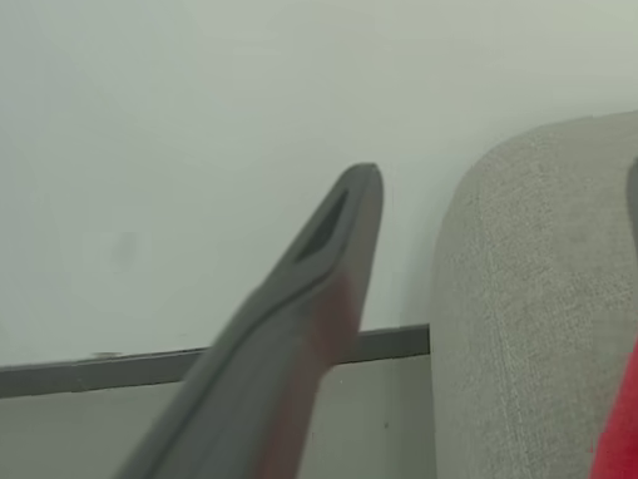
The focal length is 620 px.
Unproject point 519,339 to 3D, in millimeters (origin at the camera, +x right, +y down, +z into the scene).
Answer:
(91, 46, 279)

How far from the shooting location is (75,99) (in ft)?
1.657

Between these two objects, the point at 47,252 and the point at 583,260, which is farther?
the point at 47,252

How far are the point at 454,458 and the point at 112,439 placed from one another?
486 mm

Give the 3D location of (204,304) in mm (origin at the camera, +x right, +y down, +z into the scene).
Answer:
(-105, 59, 655)

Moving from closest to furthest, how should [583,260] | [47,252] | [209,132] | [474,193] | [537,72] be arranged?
1. [583,260]
2. [474,193]
3. [537,72]
4. [209,132]
5. [47,252]

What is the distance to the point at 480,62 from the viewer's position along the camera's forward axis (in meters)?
0.437

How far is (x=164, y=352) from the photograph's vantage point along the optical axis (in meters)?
0.711

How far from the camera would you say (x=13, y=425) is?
74.4cm

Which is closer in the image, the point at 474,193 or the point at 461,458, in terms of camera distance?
the point at 461,458

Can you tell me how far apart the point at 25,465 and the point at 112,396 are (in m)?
0.092

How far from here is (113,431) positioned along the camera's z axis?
2.333 feet

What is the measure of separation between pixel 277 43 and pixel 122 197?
204 millimetres

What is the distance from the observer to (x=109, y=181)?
0.557 m

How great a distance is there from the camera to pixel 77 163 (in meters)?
0.549

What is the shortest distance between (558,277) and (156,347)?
508mm

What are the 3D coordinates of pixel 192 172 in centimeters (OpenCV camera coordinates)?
(-10.0, -5.7, 54.3)

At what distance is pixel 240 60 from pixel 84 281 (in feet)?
0.947

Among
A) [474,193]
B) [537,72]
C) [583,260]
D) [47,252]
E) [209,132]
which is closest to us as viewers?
[583,260]

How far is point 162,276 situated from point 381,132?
262 mm

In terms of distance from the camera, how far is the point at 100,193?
1.864ft

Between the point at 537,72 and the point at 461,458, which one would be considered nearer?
the point at 461,458

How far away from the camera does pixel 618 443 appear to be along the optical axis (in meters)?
0.149
